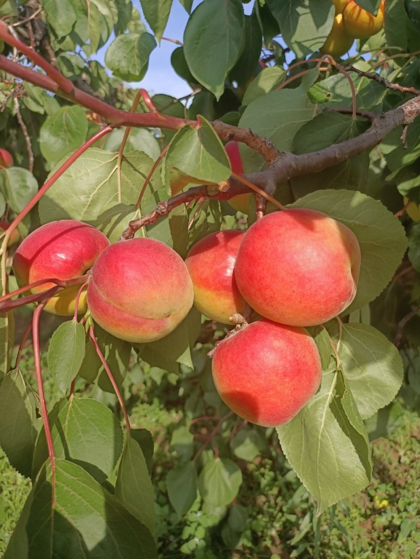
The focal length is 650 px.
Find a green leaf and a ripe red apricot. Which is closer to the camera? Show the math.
Green leaf: at (328, 444), depth ≈ 31.3 cm
Ripe red apricot: at (298, 267), depth ≈ 27.7 cm
Depths: 27.7 < 31.3
Answer: ripe red apricot
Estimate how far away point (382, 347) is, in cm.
33.3
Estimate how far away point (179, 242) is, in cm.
33.7
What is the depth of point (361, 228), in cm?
30.6
